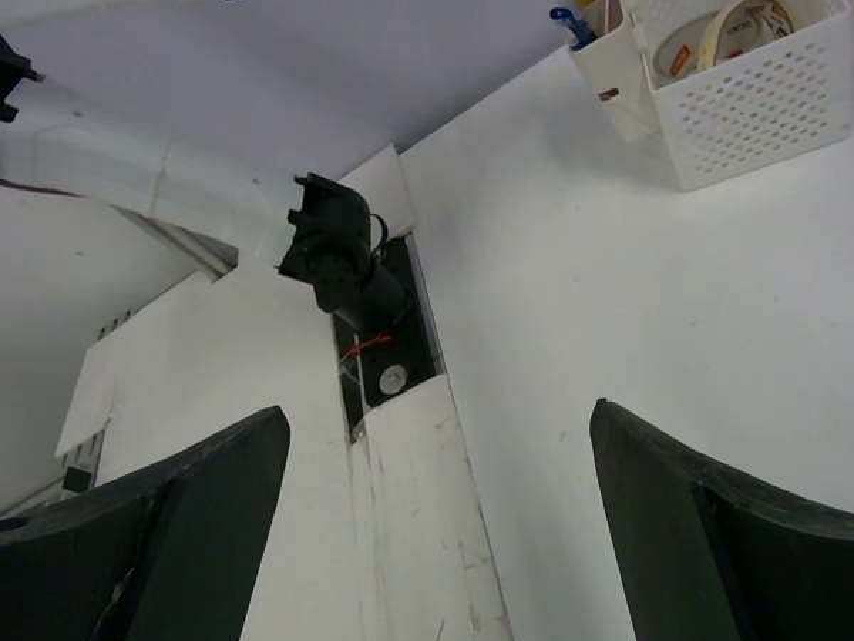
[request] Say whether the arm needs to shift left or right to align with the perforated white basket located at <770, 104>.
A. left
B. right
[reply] B. right
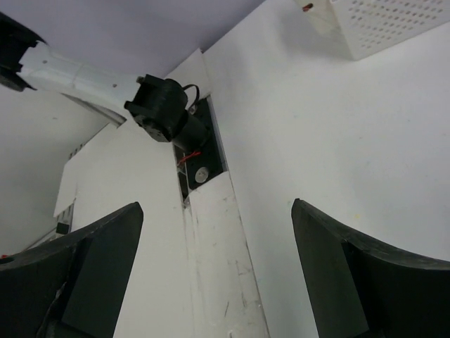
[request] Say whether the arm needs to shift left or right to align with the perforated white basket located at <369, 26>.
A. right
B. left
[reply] A. right
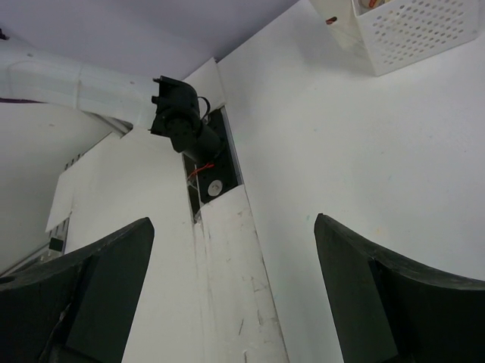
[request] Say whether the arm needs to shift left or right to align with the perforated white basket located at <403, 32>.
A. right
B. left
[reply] A. right
